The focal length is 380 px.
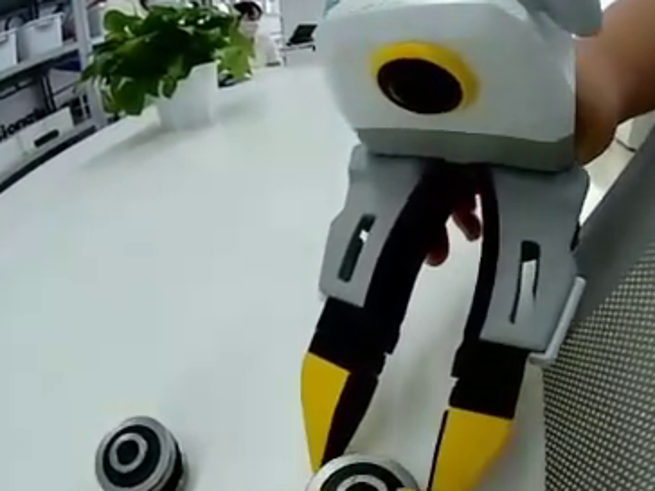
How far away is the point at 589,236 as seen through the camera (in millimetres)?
193

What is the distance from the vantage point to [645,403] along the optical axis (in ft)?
0.363

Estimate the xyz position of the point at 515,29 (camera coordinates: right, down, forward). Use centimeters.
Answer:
(4.0, -5.3, 7.1)

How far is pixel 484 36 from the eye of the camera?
7.4cm

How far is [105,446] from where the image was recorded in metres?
0.132

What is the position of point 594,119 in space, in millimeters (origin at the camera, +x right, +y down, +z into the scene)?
(106, -59, 125)

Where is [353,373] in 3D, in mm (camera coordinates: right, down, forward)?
(9, 45, 128)

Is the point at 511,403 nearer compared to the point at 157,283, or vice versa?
the point at 511,403

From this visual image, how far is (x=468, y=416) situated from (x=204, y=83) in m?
0.793

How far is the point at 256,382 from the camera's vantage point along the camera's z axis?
7.14 inches

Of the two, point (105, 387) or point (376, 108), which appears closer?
point (376, 108)

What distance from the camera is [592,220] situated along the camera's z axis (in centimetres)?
19.3

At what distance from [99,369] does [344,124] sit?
48.4 cm

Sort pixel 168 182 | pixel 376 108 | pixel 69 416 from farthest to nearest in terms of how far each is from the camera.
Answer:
pixel 168 182 → pixel 69 416 → pixel 376 108

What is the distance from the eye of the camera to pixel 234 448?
0.150m

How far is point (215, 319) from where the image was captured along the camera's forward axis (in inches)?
8.89

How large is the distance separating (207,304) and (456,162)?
176 mm

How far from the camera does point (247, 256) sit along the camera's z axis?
28.2cm

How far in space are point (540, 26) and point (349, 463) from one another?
0.506 ft

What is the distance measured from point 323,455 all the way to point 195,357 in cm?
10.4

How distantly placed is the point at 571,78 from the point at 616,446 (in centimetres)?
14.8

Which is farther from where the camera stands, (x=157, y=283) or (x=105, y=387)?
(x=157, y=283)

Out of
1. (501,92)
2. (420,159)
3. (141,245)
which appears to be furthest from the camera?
(141,245)
